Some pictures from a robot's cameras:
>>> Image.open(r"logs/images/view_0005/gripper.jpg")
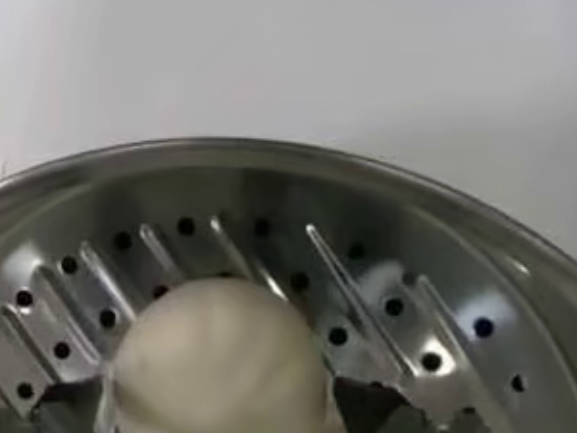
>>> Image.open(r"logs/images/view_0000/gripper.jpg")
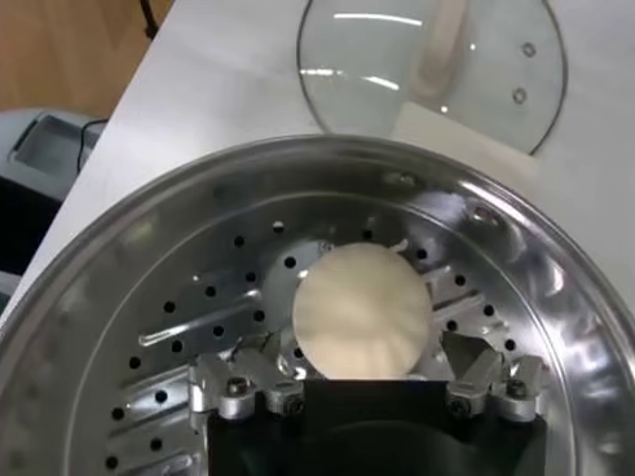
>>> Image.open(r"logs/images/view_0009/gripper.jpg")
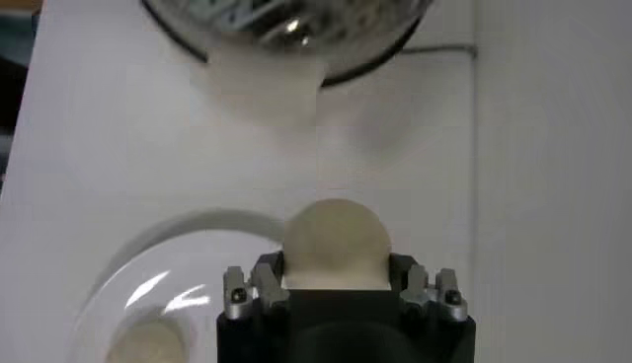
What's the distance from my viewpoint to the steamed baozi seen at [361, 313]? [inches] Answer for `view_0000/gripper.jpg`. 8.1
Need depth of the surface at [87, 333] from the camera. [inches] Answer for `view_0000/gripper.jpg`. 9.1
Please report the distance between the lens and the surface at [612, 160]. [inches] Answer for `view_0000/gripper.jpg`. 16.3
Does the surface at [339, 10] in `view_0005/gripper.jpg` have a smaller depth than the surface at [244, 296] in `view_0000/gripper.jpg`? No.
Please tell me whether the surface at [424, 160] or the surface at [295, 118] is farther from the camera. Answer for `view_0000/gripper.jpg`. surface at [295, 118]
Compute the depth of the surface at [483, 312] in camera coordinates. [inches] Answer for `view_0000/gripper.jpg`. 9.6
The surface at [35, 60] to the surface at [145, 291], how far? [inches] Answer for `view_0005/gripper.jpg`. 8.0
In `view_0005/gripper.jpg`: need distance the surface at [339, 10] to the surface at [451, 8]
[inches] 2.4
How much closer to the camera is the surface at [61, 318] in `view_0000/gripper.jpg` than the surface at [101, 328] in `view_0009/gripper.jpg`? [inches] 6.2
